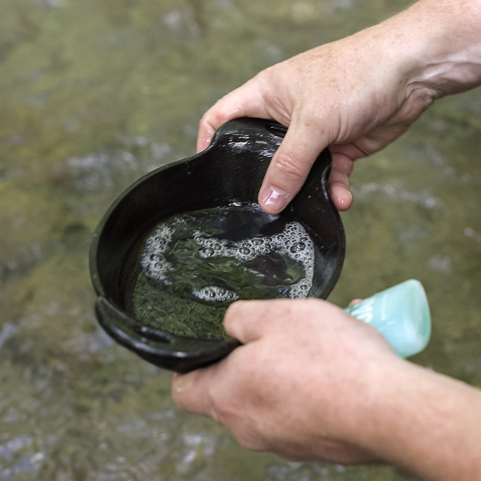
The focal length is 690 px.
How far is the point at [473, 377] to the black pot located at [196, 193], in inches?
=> around 12.7 inches
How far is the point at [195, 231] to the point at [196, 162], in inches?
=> around 1.9 inches
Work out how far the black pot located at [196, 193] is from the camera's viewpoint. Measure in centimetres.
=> around 48.5 centimetres
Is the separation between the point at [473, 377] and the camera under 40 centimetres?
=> no
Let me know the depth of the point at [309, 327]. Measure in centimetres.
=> around 35.6 centimetres
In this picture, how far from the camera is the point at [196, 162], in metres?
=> around 0.471 metres
